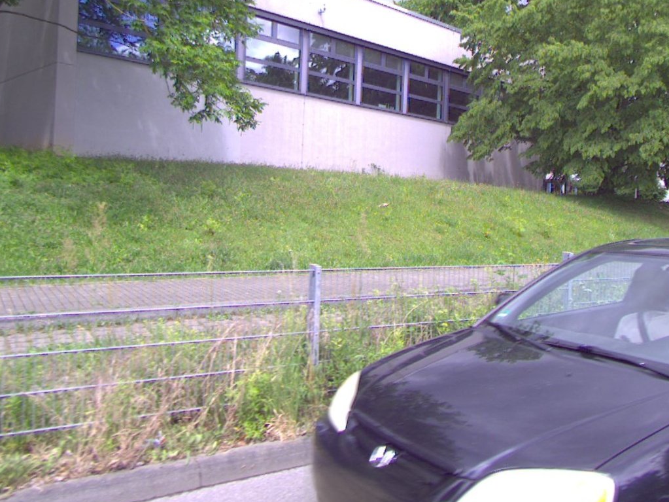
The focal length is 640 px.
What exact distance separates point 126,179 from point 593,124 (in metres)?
16.9

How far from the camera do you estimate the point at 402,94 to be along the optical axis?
29.3 metres

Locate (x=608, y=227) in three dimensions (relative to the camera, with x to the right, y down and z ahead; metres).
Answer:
(8.53, -0.72, 19.87)

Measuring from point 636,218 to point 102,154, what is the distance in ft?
58.2

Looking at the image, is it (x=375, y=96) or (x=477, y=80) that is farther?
(x=375, y=96)

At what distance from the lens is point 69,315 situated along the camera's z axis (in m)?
7.10

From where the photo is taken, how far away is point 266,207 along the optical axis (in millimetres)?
13707

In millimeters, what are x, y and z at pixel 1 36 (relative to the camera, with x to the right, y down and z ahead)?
(-11612, -7176, 22232)

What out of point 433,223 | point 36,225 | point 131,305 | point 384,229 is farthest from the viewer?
point 433,223

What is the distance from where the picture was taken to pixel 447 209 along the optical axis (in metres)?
16.5

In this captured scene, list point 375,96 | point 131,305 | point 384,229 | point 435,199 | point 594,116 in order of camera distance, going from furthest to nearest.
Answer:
point 375,96 > point 594,116 > point 435,199 > point 384,229 > point 131,305

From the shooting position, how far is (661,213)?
24326 millimetres

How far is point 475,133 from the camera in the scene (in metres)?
29.7

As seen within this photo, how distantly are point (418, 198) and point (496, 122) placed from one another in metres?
11.2

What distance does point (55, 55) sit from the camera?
18.6m

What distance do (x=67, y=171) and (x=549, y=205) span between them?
47.2 feet

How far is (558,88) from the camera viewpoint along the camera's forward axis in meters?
25.6

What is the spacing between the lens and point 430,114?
101ft

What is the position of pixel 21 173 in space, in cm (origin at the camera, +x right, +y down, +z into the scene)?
(-659, -159, 1362)

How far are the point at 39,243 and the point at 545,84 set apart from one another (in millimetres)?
21600

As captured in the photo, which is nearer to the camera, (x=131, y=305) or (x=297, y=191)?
(x=131, y=305)

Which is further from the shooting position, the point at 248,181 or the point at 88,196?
the point at 248,181

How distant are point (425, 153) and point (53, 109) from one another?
683 inches
